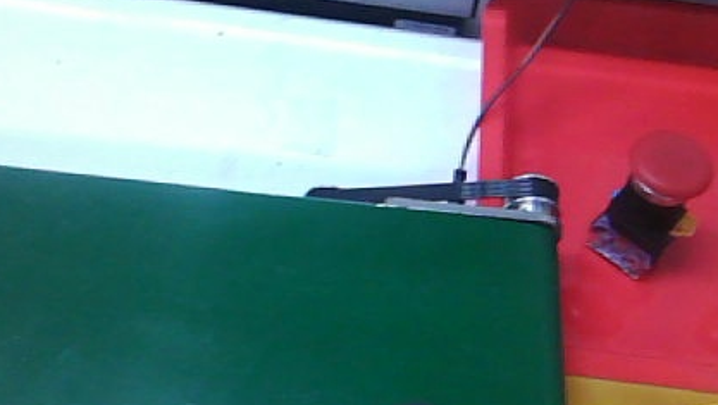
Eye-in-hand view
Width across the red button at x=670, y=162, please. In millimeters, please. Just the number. 37
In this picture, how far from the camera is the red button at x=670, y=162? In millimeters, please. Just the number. 385
